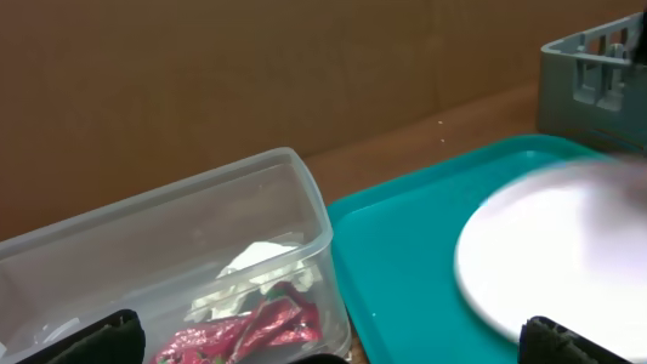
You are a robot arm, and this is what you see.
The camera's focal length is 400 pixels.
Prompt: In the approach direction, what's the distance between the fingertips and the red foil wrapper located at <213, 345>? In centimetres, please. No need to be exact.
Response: I'd say 14 centimetres.

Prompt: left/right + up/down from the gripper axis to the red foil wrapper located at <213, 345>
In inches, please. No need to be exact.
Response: It's 4 inches to the left and 6 inches down in the gripper's frame.

